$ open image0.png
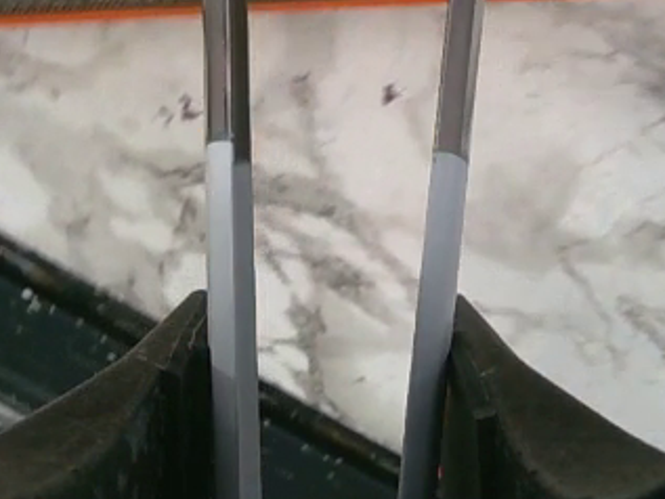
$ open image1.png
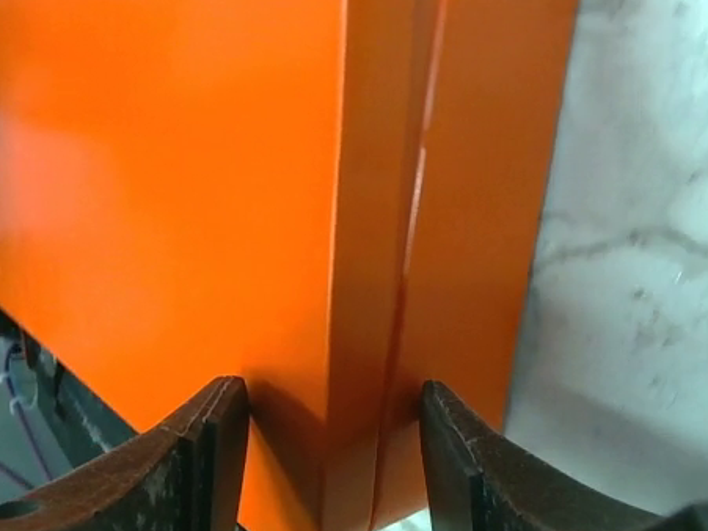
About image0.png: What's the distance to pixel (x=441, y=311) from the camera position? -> Roughly 0.127 m.
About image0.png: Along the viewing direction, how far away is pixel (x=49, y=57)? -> Roughly 0.318 m.
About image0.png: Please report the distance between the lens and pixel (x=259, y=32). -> Roughly 0.300 m.
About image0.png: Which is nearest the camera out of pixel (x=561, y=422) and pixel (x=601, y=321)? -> Pixel (x=561, y=422).
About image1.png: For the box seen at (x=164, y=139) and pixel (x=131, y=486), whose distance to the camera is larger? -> The box seen at (x=164, y=139).
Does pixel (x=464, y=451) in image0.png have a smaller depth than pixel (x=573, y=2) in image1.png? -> Yes.
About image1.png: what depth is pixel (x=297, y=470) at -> Roughly 0.137 m.
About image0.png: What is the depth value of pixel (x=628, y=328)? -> Roughly 0.326 m.
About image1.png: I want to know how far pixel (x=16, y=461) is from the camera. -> Roughly 0.582 m.
